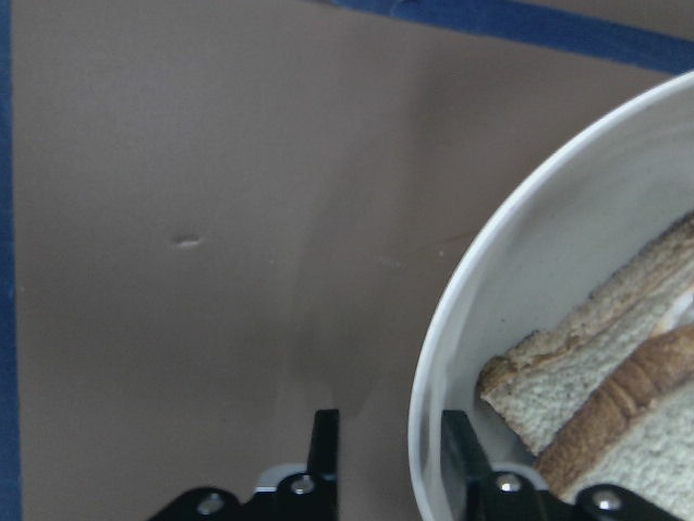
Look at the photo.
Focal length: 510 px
<question>Distance of the surface at (592, 388) from the lens, in centimetres?</question>
<answer>15.4</answer>
<question>The surface at (112, 477) or the surface at (68, 75): which one is farther away from the camera?</question>
<answer>surface at (112, 477)</answer>
<question>Would you say the surface at (27, 58) is behind the surface at (1, 429), depth-wise, from the camera's view? Return a boolean.</question>
<answer>False</answer>
<question>Estimate the distance from the camera to the surface at (402, 387). In centimetres, please.</question>
<answer>16.8</answer>
